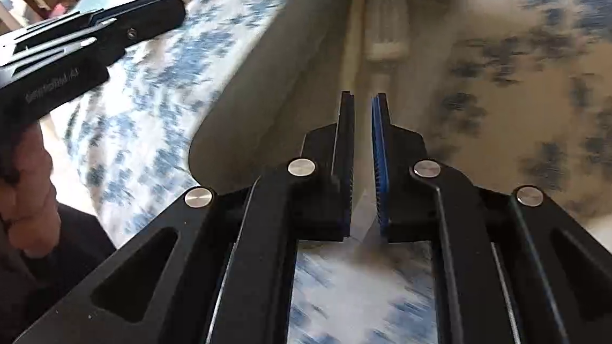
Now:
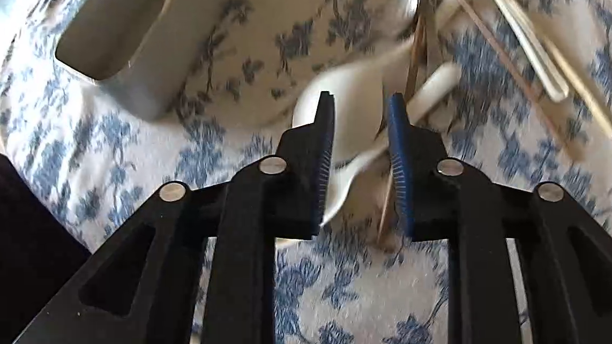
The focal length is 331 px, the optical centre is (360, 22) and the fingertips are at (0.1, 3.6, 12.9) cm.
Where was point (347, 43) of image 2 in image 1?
[605, 173]
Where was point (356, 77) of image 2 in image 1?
out of view
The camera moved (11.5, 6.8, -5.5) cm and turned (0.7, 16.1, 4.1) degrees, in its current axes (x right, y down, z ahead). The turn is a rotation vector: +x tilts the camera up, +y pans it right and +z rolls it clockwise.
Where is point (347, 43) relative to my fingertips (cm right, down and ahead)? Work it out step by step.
Same point in image 1: (605, 173)
Lens distortion: too large to triangulate
Depth by eye ≈ 23.3 cm
Right of the camera = (x − centre x) × depth ÷ focal length = (347 − 360) × 23.3 ÷ 331 = -0.9 cm
Down from the camera = (y − centre y) × depth ÷ focal length = (43 − 22) × 23.3 ÷ 331 = 1.5 cm
Offset = (right, down, depth) − fingertips = (-0.9, 1.5, 23.3) − (0.1, 3.6, 12.9) = (-1.0, -2.1, 10.4) cm
Would the fingertips close on that exact spot? no
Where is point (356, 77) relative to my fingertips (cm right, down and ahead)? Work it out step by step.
Same point in image 1: out of view, so can't triangulate
Depth by eye ≈ 19.2 cm
Right of the camera = (x − centre x) × depth ÷ focal length = (356 − 360) × 19.2 ÷ 331 = -0.2 cm
Down from the camera = (y − centre y) × depth ÷ focal length = (77 − 22) × 19.2 ÷ 331 = 3.2 cm
Offset = (right, down, depth) − fingertips = (-0.2, 3.2, 19.2) − (0.1, 3.6, 12.9) = (-0.3, -0.4, 6.3) cm
Would the fingertips close on that exact spot? no
